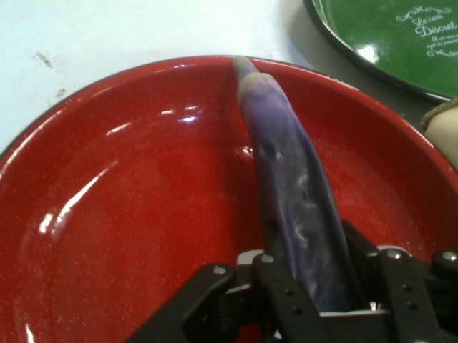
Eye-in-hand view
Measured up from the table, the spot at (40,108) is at 0 cm.
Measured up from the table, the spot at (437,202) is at 2 cm.
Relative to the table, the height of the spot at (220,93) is 2 cm.
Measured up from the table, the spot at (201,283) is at 8 cm.
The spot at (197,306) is 9 cm above the table.
